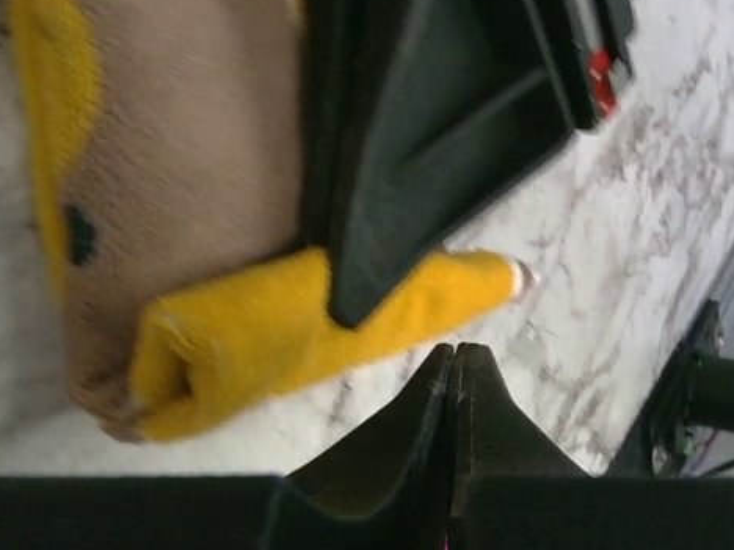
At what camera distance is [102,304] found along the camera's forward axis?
0.148 metres

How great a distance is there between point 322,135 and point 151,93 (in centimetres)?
3.7

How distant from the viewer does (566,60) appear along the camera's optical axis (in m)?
0.161

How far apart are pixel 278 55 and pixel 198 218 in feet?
0.139

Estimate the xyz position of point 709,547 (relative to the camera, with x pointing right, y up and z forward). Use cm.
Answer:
(1.6, -1.3, 2.9)

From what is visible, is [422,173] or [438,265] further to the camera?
[438,265]

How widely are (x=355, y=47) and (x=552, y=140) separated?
0.056 metres

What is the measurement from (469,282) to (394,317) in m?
0.030

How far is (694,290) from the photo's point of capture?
55.5cm

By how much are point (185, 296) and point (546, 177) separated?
21.6 cm

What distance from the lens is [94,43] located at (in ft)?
0.447

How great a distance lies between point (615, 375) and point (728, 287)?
0.308m

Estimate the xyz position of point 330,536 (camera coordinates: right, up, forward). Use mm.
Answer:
(-2, -16, 44)

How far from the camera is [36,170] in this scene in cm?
14.5

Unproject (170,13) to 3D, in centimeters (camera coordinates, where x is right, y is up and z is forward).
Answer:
(-3.9, 5.3, 14.5)

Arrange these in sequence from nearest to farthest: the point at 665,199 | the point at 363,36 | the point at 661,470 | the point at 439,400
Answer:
1. the point at 439,400
2. the point at 363,36
3. the point at 665,199
4. the point at 661,470

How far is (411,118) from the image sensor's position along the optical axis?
0.158 meters

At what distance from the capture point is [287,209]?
0.170 m

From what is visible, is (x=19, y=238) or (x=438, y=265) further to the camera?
(x=438, y=265)

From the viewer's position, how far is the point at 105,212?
0.144 meters

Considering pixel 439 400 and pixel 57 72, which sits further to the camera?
pixel 57 72

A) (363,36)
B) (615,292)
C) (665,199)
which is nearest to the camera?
(363,36)

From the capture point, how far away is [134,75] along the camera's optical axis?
5.58 inches
